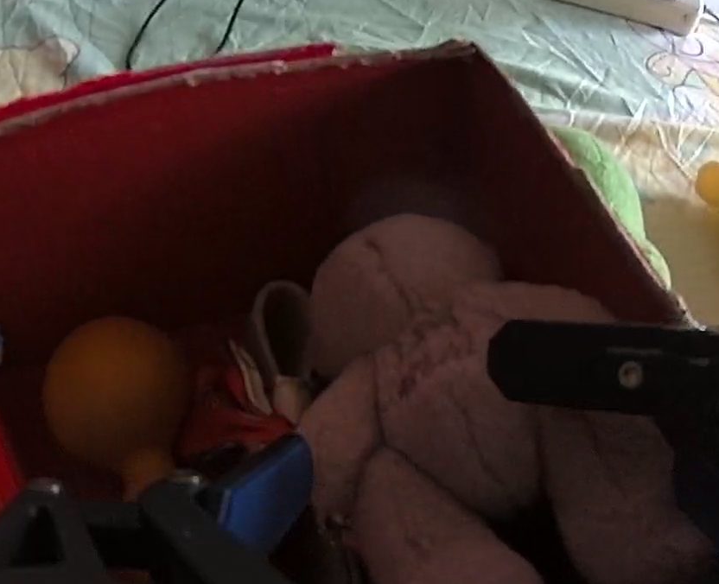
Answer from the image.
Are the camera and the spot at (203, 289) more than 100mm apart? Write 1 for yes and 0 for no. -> 1
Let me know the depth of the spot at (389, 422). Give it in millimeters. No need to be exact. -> Depth: 162mm.
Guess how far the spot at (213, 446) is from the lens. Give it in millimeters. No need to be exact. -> That's 206mm.
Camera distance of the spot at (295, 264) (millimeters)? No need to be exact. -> Approximately 255mm.
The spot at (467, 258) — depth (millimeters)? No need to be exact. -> That's 193mm.
